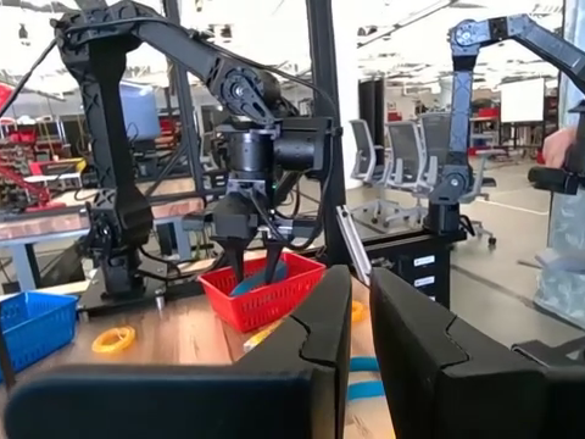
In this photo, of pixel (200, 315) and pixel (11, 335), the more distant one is pixel (200, 315).
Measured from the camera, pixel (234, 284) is 599 millimeters away.
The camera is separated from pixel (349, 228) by 672 millimeters.
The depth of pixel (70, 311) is 532 millimeters.
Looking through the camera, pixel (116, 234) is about 602 millimeters away.
